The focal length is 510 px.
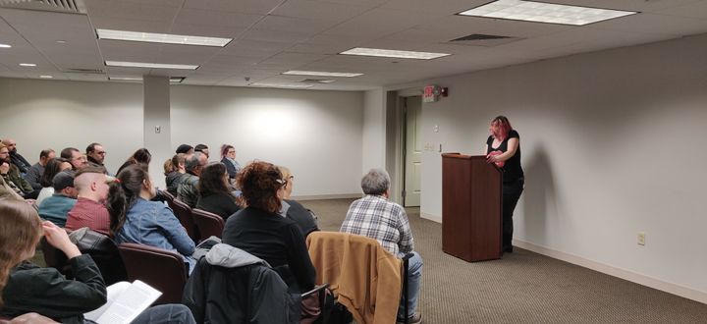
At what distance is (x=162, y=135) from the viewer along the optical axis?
26.3 ft

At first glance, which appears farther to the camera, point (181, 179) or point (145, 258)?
point (181, 179)

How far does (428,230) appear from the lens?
7.23m

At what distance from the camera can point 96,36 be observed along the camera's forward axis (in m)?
4.47

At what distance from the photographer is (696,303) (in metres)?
4.17

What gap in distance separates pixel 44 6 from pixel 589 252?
5180 mm

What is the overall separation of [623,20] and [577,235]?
254cm

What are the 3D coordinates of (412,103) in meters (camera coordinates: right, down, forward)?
(1.08, -1.06, 9.32)

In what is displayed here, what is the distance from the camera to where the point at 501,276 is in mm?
4938

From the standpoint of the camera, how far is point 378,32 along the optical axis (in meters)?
4.14

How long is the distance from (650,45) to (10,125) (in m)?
9.47

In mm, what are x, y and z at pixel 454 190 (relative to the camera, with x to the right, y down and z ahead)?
(1085, 312, 5547)

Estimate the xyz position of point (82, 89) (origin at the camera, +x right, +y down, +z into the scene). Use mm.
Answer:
(-4781, -1275, 9094)

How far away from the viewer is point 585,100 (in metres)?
5.27

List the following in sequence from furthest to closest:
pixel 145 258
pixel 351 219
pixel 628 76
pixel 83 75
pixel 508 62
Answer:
pixel 83 75
pixel 508 62
pixel 628 76
pixel 351 219
pixel 145 258

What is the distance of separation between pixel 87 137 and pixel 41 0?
261 inches

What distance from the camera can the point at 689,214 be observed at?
431 cm

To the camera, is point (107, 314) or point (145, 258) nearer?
point (107, 314)

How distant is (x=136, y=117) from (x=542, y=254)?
736 cm

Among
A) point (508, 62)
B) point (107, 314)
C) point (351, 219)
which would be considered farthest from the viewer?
point (508, 62)

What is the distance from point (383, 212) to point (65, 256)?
5.67 ft

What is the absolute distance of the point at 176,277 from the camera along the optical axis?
7.98ft

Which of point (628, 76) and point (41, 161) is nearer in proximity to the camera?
point (628, 76)
